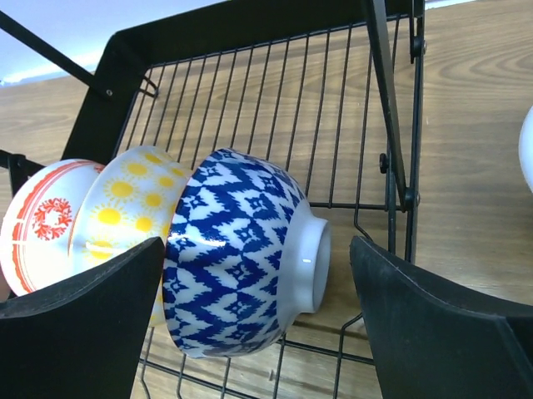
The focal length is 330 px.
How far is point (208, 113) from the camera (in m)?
0.324
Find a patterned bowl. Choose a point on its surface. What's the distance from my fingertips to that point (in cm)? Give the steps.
Where the fingertips would meet: at (255, 244), depth ≈ 14.9 cm
Patterned bowl: at (246, 262), depth ≈ 13.5 cm
Forward = object depth − fingertip depth = 13.5 − 14.9 = -1.4 cm
Right of the fingertips ≈ -0.3 cm
Down from the fingertips ≈ 0.5 cm
Total distance = √(forward² + right² + down²) = √((-1.4)² + (-0.3)² + 0.5²) = 1.5 cm
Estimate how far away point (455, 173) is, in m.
0.213
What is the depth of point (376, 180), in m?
0.233
